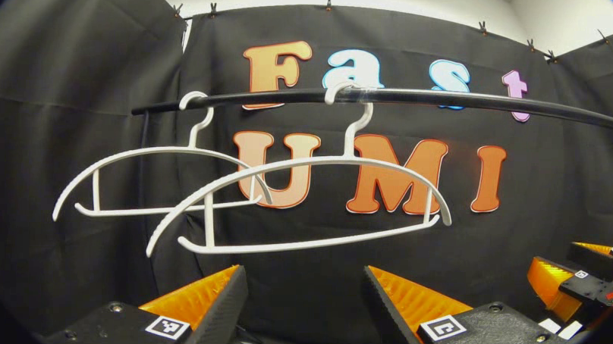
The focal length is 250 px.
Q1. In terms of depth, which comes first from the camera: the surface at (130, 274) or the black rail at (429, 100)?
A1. the black rail at (429, 100)

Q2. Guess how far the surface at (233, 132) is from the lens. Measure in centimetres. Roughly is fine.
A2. ~99 centimetres

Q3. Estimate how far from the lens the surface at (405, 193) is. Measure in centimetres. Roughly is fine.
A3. ~85 centimetres

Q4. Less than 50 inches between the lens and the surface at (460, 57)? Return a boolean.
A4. true

